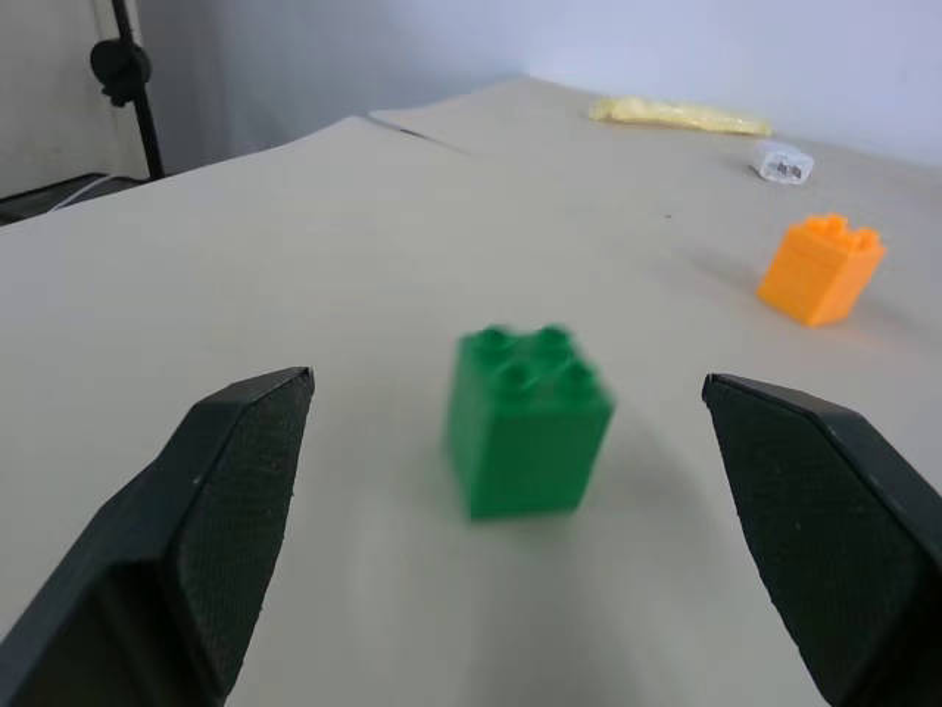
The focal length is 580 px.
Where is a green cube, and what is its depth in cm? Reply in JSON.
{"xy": [527, 417], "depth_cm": 12.3}
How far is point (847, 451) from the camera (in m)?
0.068
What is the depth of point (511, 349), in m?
0.134
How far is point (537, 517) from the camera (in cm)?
13.6
